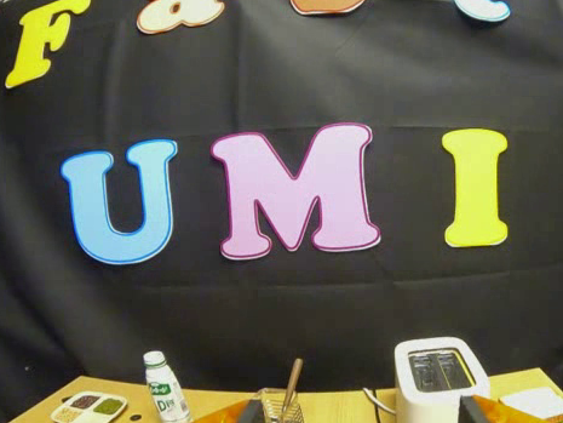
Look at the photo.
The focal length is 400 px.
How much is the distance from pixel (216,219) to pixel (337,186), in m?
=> 0.306 m
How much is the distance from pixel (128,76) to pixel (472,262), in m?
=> 1.068 m
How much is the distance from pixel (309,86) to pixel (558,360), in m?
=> 1.144 m
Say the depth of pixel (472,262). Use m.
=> 0.891 m
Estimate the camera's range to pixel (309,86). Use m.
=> 0.922 m
